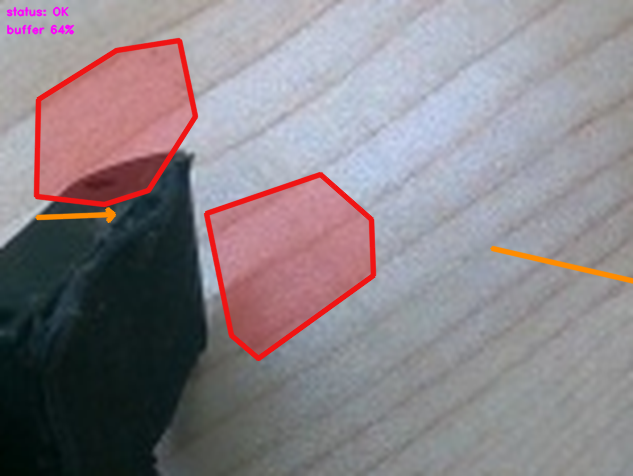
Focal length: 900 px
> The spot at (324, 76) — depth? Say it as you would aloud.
one hundred eighteen millimetres
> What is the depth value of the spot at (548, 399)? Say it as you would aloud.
ninety-seven millimetres
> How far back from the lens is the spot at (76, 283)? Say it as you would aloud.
seventy-two millimetres
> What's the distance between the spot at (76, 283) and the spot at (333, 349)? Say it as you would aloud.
thirty-seven millimetres
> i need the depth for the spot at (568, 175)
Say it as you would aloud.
one hundred eight millimetres
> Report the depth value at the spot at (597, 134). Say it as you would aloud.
one hundred ten millimetres
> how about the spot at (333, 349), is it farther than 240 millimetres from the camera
no
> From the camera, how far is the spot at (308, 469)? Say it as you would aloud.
ninety-seven millimetres
